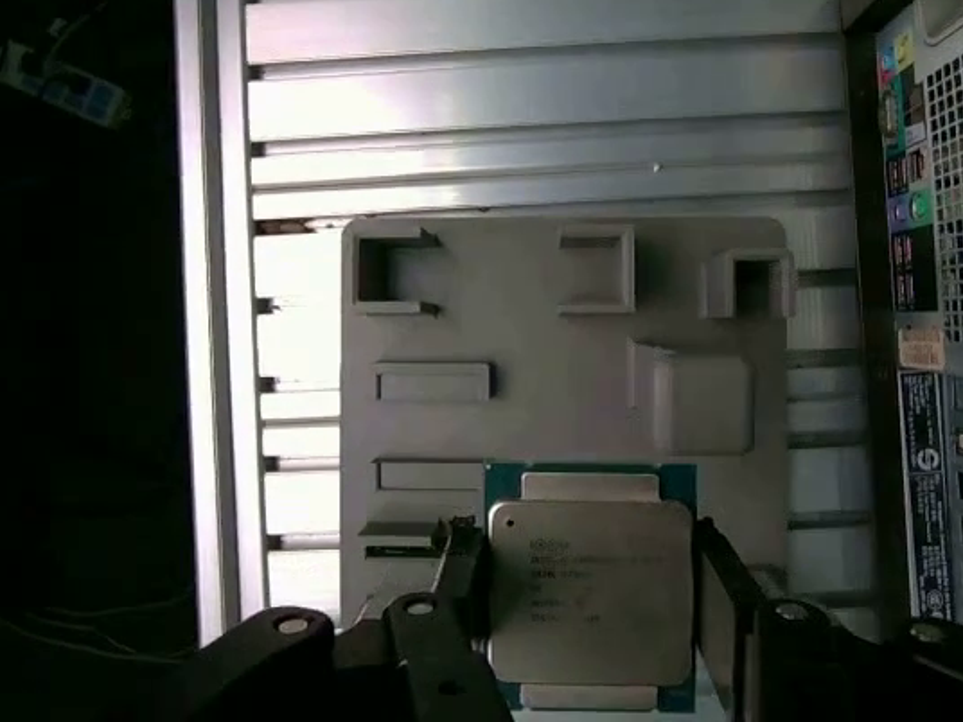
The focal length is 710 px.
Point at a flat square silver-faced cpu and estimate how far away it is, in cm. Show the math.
Position in the image: (588, 588)
Endpoints: (591, 501), (591, 685)
Size in pixels = 685 - 501 = 184 px
Actual size ≈ 3.8 cm
Distance from the camera = focal length · actual size / size in pixels = 710 · 3.8 / 184 = 14.7 cm
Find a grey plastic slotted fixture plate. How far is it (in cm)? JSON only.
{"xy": [557, 347], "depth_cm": 34.5}
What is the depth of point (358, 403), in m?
0.343
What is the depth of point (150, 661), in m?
1.197
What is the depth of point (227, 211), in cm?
35.8
